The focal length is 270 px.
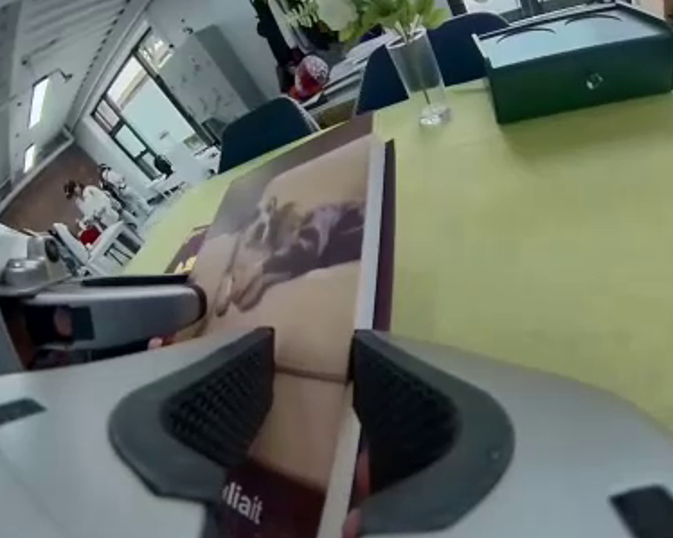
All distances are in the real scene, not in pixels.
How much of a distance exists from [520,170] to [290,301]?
0.875 ft

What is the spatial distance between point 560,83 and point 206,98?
3579mm

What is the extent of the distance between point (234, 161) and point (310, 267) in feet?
2.372

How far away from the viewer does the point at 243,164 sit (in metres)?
0.665

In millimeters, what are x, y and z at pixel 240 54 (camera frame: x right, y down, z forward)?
(-1161, -2525, 2469)

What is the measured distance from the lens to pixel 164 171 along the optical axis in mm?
4404

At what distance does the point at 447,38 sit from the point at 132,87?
5377 mm

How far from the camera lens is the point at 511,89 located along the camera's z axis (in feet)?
0.777

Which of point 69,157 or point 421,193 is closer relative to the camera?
point 421,193

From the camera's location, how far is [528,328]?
0.577ft

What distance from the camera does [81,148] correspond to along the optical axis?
4.006 meters

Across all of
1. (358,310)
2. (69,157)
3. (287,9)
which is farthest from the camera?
(69,157)

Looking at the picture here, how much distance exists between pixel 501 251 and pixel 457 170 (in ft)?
0.397

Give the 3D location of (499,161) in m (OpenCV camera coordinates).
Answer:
(0.182, -0.110, 0.260)

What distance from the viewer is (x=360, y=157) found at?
0.125 m

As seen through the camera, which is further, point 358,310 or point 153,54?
point 153,54

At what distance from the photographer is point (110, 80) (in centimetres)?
308.0

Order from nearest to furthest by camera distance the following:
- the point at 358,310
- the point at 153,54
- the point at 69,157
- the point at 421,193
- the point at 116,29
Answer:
the point at 358,310
the point at 421,193
the point at 116,29
the point at 153,54
the point at 69,157

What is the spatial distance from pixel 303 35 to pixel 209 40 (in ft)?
4.049

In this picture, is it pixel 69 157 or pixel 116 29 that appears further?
pixel 69 157

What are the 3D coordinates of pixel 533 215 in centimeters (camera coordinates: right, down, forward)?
(17.6, -3.9, 21.2)

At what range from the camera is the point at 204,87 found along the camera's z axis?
2.517 meters

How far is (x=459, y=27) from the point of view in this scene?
13.97 inches
